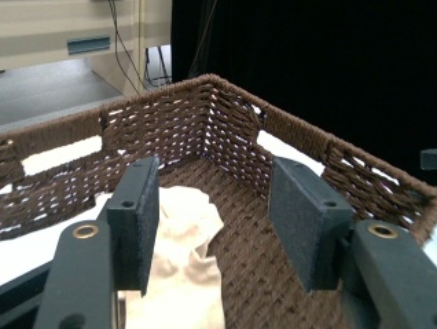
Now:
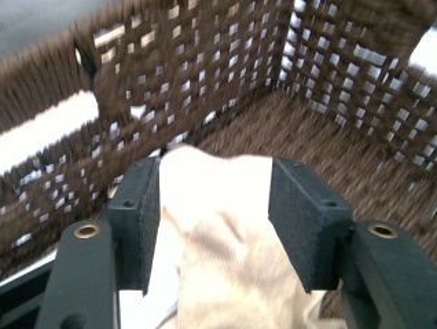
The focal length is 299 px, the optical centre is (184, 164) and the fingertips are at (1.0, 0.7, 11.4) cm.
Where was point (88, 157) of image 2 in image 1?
[91, 170]
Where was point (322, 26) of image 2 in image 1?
[221, 124]
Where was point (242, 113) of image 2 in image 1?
[180, 167]
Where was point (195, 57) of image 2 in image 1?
[154, 130]
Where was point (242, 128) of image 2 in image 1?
[179, 175]
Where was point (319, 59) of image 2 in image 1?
[221, 141]
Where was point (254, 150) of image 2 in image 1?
[185, 185]
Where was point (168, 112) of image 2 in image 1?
[136, 156]
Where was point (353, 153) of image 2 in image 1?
[239, 193]
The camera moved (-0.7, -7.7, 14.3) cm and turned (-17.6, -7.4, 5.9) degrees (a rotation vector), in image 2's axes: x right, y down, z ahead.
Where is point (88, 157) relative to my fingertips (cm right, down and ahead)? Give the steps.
Same point in image 1: (91, 170)
Lens distortion: small
Corrected for the turn = (91, 170) rotated by (17.6, 7.4, -5.9) degrees = (126, 85)
Shift in y = 85 - 157 = -72 px
Pixels from centre = 85 - 164 = -79 px
Depth = (focal length × move down - pixels from centre × move ahead) / shift = (299 × (-7.7) - (-79) × 14.3) / (-72) = (-2302.3 - (-1129.7)) / (-72) = -1172.6 / (-72) = 16.3 cm
Right of the camera = (x - centre x) × depth / focal length = (88 - 184) × 16.3 / 299 = -5.2 cm
Down from the camera = (y - centre y) × depth / focal length = (157 - 164) × 16.3 / 299 = -0.4 cm
Offset = (right, down, depth) - fingertips = (-5.2, -0.4, 16.3) - (1.0, 0.7, 11.4) = (-6.2, -1.1, 4.9) cm
Between the fingers? no
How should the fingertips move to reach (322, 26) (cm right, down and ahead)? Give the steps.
Same point in image 1: (221, 124)
Lens distortion: small
Corrected for the turn = (221, 124) rotated by (17.6, 7.4, -5.9) degrees = (257, 14)
Shift in x = 257 - 322 = -65 px
Pixels from centre = 257 - 184 = 73 px
Depth = (focal length × move right - pixels from centre × move ahead) / shift = (299 × (-0.7) - 73 × 14.3) / (-65) = (-209.3 - 1043.9) / (-65) = -1253.2 / (-65) = 19.3 cm
Right of the camera = (x - centre x) × depth / focal length = (322 - 184) × 19.3 / 299 = 8.9 cm
Down from the camera = (y - centre y) × depth / focal length = (26 - 164) × 19.3 / 299 = -8.9 cm
Offset = (right, down, depth) - fingertips = (8.9, -8.9, 19.3) - (1.0, 0.7, 11.4) = (7.9, -9.6, 7.9) cm
Between the fingers? no
